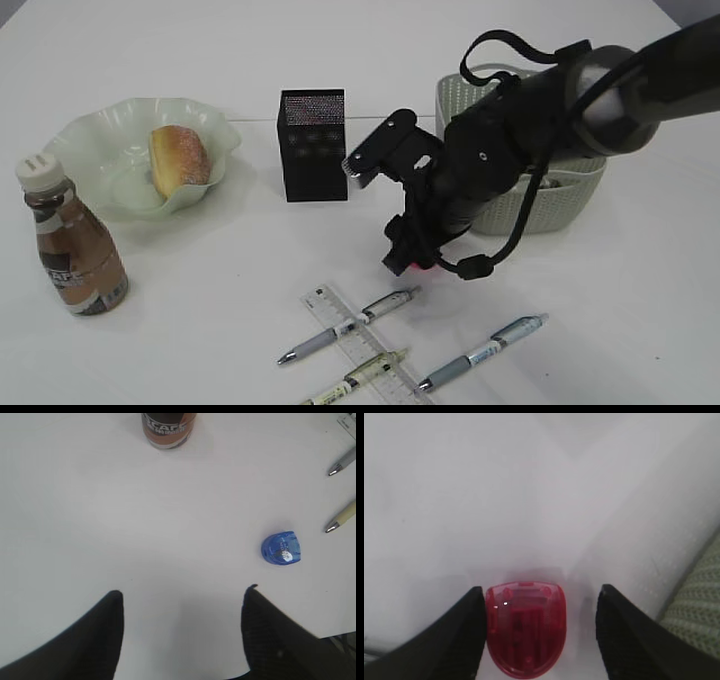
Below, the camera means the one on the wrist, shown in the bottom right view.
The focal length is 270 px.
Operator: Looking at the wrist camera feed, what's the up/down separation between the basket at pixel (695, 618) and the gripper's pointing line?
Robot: down 1.0 cm
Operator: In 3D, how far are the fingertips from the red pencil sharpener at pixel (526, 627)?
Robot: about 1.6 cm
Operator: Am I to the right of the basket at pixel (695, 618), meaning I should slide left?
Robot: no
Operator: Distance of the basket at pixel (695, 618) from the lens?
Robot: about 12.1 cm
